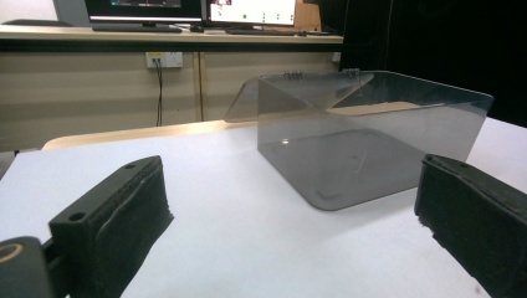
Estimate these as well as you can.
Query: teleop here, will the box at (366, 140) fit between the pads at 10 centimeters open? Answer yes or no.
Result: no
